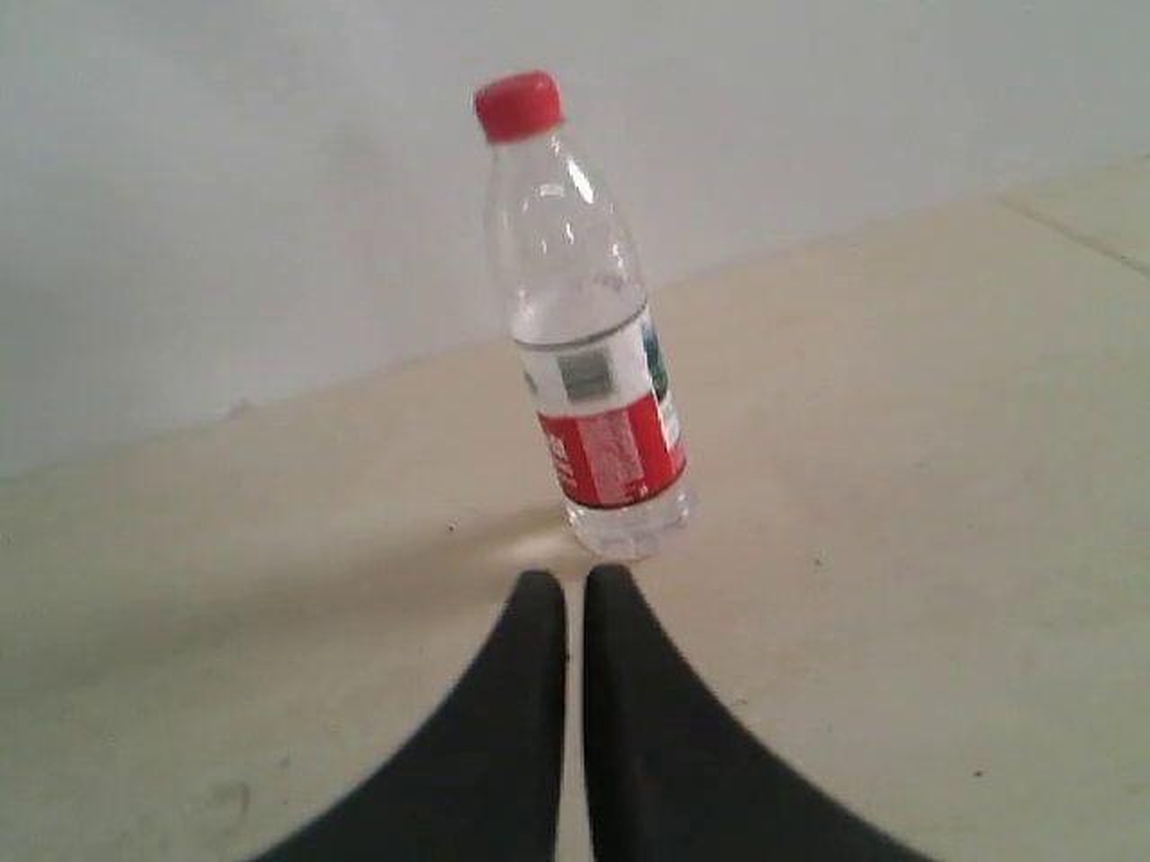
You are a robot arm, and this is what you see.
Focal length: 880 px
Please, the length of the bottle at 561,250?

about 8.8 in

Verify: width of the bottle at 561,250 > 4 in?

no

How far from the camera would you say the bottle at 561,250 is?

about 14.0 in

